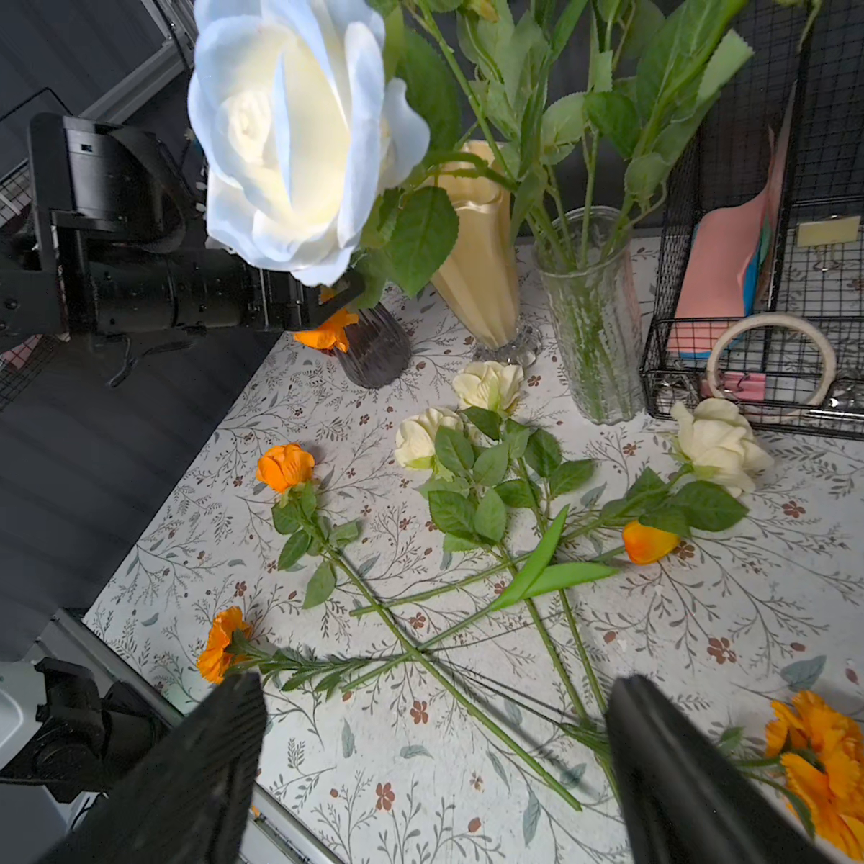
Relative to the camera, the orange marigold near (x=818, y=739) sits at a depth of 297 mm.
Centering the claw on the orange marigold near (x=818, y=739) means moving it 231 mm right and 207 mm down.
